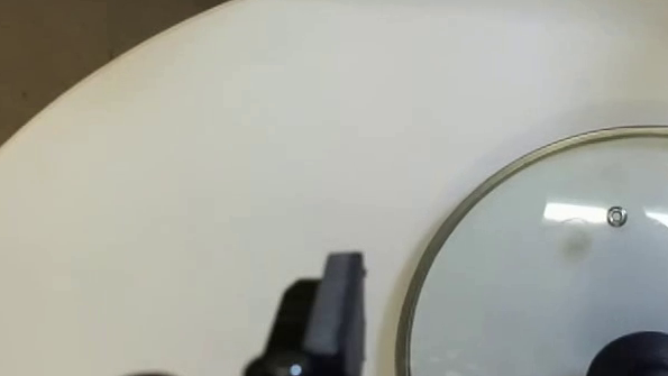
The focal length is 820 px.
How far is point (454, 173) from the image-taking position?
16.57 inches

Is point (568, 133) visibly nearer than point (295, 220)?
Yes

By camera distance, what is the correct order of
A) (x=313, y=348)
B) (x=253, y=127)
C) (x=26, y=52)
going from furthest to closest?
(x=26, y=52) > (x=253, y=127) > (x=313, y=348)

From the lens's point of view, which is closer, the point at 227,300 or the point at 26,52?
the point at 227,300

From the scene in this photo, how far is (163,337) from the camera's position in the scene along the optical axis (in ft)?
1.572

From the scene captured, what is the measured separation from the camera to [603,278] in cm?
40.5

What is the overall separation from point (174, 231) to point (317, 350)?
35.8 centimetres

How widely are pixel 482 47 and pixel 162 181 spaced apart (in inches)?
7.48

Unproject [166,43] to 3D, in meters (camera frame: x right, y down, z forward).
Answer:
(-0.089, -0.078, 0.457)

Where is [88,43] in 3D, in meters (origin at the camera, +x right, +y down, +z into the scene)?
(-0.352, -0.210, 1.247)

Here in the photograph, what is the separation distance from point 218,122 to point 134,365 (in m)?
0.149

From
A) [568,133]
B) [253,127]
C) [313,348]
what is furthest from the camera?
[253,127]

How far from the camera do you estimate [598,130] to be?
1.292ft

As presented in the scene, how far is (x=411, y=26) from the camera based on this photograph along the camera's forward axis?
41.7 cm

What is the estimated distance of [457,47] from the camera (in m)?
0.411

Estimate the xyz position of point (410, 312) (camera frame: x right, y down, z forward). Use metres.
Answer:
(0.041, 0.067, 0.437)

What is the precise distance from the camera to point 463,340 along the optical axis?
1.414ft

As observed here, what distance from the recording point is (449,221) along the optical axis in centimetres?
42.3

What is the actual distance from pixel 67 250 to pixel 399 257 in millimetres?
192

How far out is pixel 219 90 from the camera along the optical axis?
45.2 cm

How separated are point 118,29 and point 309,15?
2.824 feet

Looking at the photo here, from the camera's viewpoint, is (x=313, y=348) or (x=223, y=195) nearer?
(x=313, y=348)

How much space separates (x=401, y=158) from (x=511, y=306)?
9.6cm
